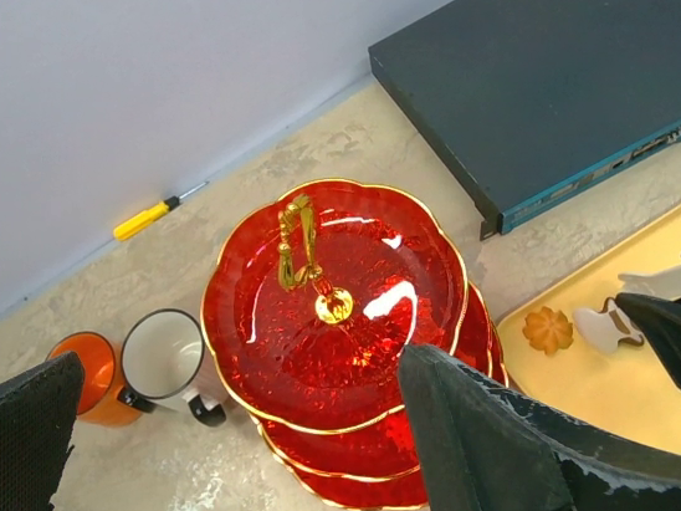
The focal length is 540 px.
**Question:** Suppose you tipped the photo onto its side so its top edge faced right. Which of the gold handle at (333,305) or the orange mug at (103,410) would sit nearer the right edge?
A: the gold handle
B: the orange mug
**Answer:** A

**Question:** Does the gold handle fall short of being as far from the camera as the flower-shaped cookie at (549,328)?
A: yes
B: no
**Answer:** A

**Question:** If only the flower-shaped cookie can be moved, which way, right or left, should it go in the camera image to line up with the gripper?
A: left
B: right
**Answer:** A

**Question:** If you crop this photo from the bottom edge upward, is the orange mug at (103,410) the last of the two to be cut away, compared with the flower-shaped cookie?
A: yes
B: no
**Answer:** B

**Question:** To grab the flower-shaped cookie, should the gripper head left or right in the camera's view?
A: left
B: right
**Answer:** B

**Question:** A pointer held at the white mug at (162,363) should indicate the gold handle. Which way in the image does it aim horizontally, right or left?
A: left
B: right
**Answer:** B

